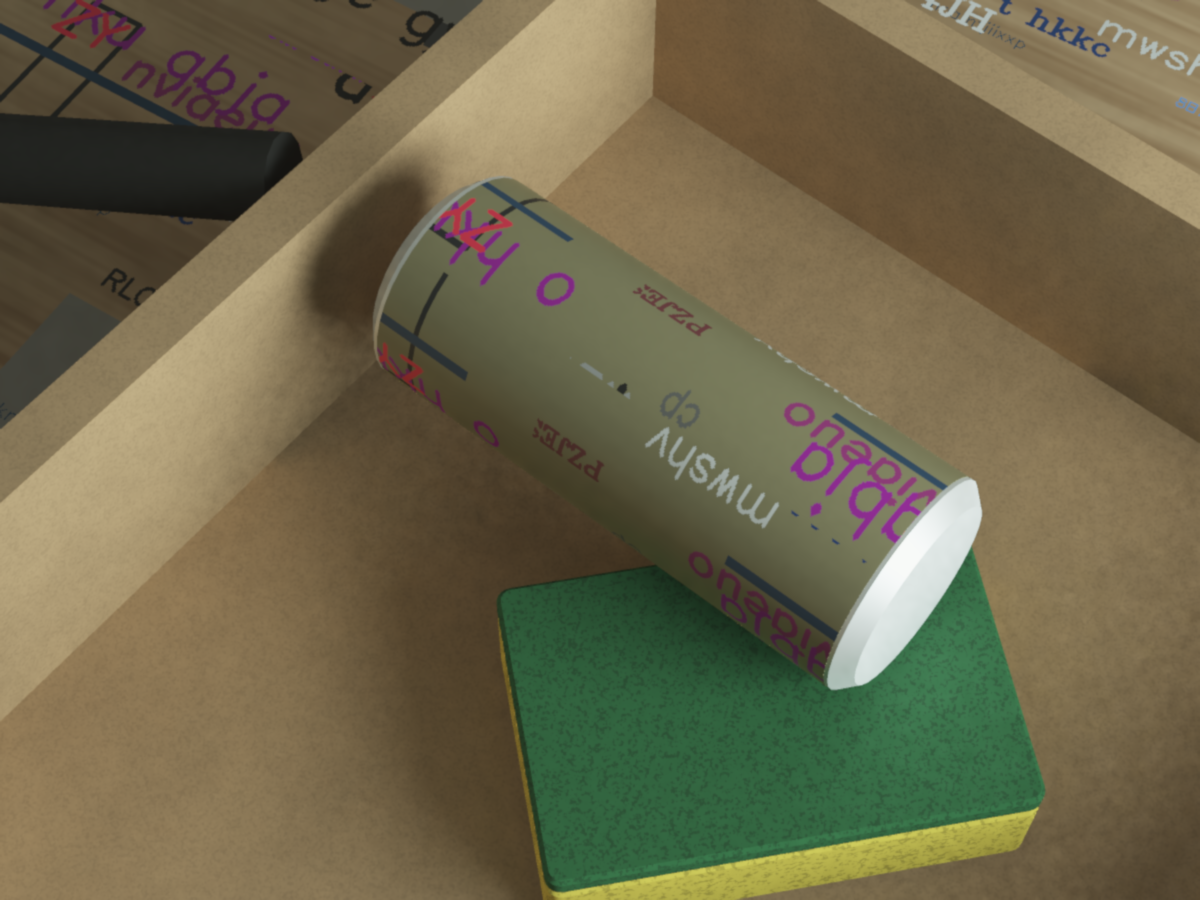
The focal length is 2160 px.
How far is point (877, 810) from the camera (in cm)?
45.5
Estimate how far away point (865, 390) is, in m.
0.545
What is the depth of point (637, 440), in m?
0.448
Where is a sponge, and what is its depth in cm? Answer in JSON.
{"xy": [752, 745], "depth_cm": 46.3}
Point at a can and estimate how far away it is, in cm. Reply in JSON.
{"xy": [675, 429], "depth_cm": 44.5}
